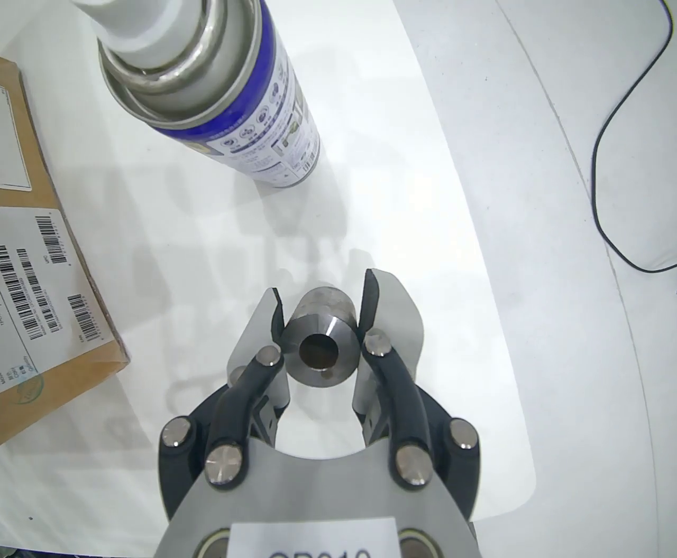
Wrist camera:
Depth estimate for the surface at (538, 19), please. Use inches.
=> 20.1 inches
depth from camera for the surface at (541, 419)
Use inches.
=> 27.0 inches
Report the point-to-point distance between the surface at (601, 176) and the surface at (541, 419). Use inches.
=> 26.3 inches
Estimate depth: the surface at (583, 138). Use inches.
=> 21.6 inches
